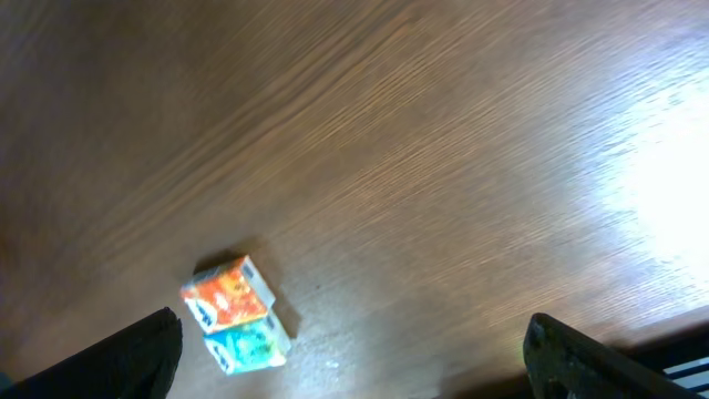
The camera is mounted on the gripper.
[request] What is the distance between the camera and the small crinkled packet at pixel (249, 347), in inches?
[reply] Around 13.3 in.
